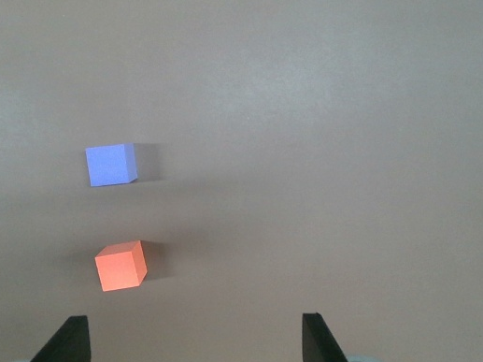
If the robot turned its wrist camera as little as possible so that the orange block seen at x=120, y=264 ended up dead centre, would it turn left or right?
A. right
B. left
B
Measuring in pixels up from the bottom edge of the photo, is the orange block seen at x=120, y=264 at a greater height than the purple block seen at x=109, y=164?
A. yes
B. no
B
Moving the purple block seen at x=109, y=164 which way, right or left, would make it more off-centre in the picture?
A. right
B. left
B
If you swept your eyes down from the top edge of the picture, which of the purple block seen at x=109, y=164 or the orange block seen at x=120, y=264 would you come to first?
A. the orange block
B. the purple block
B
